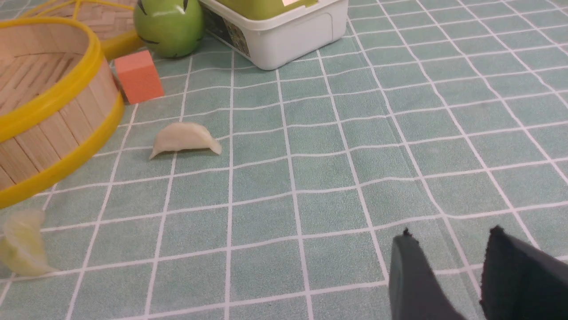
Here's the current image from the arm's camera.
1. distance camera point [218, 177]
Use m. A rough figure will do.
It's about 0.32 m away.
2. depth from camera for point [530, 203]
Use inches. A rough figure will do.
Approximately 11 in.
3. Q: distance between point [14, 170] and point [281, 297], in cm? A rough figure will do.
Estimated: 23 cm.
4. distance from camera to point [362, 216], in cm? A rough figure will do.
Depth: 28 cm.
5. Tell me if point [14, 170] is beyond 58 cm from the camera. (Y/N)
N
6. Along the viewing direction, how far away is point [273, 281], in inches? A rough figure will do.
It's roughly 10 in from the lens.
